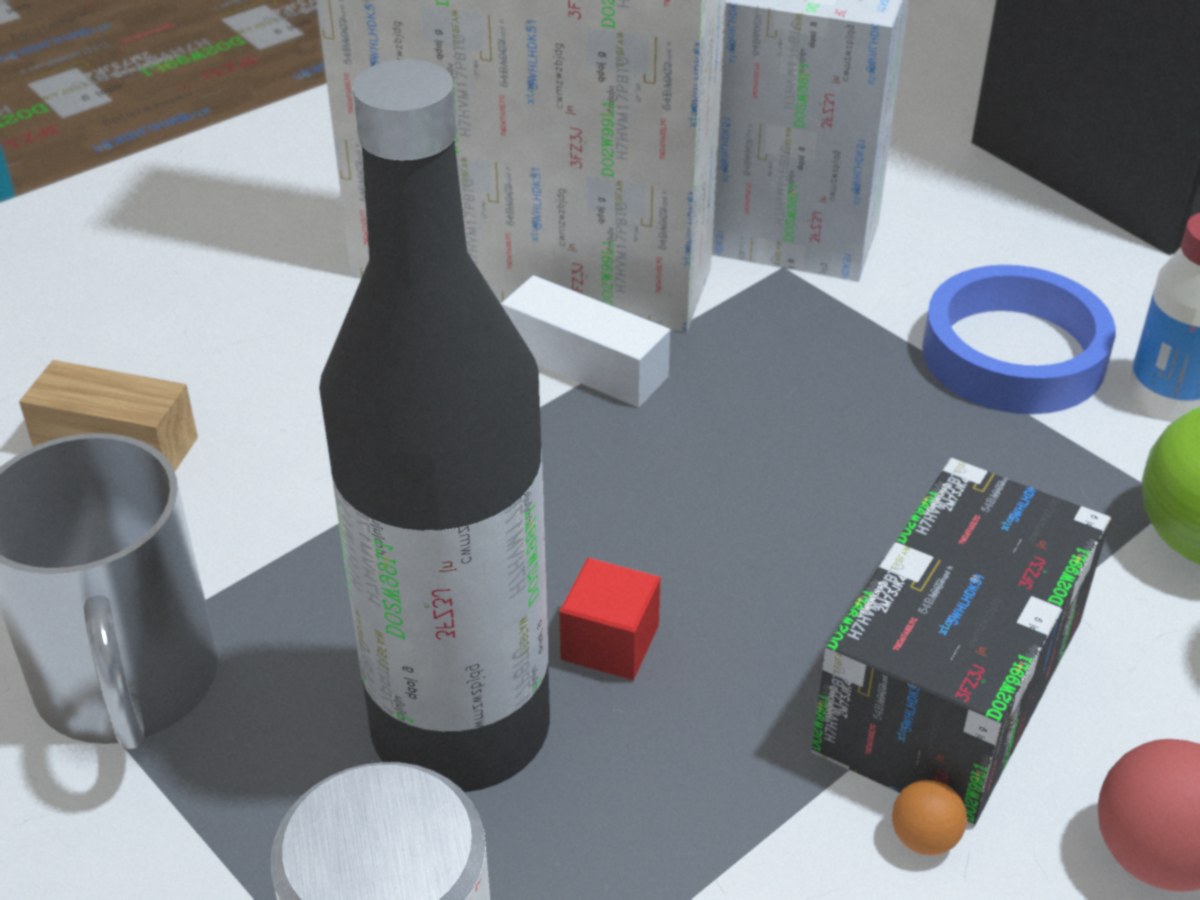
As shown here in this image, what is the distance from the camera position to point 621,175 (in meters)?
0.838

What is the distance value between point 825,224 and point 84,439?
42.4cm

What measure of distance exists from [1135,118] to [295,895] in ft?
2.165

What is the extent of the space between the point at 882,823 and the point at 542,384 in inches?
12.07

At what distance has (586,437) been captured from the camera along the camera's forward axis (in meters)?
0.831

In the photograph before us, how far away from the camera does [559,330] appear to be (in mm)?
847

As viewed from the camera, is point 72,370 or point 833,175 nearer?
point 72,370

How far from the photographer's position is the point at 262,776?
67.8 centimetres

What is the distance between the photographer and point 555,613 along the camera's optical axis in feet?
2.440

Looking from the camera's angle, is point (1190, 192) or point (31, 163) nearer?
point (1190, 192)

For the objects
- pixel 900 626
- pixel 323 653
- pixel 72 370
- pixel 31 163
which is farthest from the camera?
pixel 31 163

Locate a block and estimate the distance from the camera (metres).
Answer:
[109, 408], 0.795 metres

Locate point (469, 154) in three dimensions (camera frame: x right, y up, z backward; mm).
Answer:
(-67, 152, -854)

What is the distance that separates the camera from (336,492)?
0.589m

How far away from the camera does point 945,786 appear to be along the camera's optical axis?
64.3 cm

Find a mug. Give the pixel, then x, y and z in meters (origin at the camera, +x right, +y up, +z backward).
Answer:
[105,598], at (-0.189, -0.057, -0.634)

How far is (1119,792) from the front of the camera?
0.620m

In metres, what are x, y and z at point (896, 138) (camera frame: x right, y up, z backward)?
(0.186, 0.195, -1.039)

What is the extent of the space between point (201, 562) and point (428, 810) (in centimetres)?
28.7
